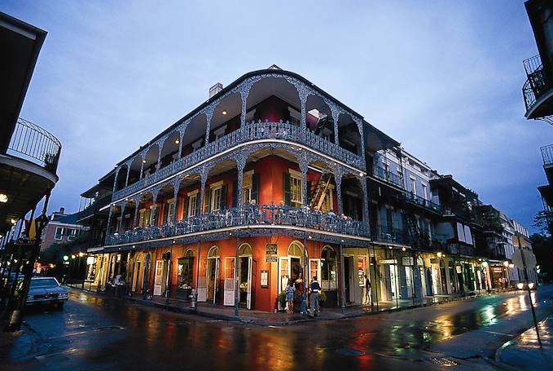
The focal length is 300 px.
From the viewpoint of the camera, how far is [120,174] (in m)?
32.3

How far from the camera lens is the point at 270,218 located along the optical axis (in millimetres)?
13935

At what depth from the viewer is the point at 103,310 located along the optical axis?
14584 millimetres

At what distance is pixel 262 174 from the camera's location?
16865 mm

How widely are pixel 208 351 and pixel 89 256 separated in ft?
107

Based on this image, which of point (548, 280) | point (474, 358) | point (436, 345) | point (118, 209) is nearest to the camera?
point (474, 358)

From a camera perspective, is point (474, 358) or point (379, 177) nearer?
point (474, 358)

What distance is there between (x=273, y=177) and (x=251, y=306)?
272 inches

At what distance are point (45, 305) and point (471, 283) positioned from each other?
38.9 metres

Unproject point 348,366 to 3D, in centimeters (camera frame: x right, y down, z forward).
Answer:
(148, 369, 603)

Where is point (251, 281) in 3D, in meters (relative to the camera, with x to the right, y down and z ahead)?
(-1.34, 5.13, 15.82)

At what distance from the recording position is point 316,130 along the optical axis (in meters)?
19.7

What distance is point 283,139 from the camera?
1477 centimetres

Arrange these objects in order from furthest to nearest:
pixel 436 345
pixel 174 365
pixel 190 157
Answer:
pixel 190 157
pixel 436 345
pixel 174 365

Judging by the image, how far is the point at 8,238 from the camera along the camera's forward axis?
19.9 m

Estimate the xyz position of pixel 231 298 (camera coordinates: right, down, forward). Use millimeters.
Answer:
(-2504, 6286, 16580)

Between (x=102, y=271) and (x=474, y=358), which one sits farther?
(x=102, y=271)

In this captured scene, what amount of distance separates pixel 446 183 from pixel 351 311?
2233 centimetres

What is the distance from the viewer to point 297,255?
16.1 meters

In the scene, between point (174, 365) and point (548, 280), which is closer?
point (174, 365)

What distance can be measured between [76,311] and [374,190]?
749 inches

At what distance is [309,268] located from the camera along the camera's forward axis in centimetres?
1606

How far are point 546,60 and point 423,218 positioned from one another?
20855mm
